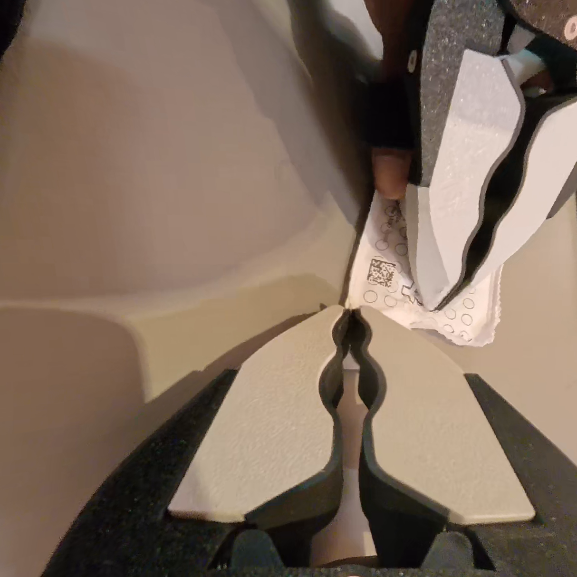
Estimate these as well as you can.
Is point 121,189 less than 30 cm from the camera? yes
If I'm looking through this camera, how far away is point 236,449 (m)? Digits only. 0.074
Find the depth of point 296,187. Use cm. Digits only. 17.4
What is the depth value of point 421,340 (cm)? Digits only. 10.2
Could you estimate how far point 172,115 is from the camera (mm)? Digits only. 168
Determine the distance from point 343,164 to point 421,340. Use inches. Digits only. 4.4
